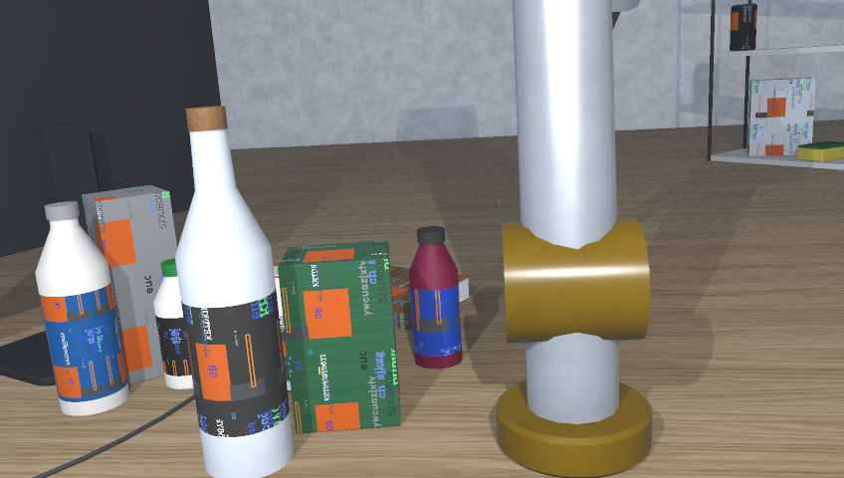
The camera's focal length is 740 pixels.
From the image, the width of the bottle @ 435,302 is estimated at 0.050 m.
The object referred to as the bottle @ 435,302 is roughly 0.155 m long.
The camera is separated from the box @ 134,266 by 0.803 m.
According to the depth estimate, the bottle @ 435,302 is 0.791 m from the camera.
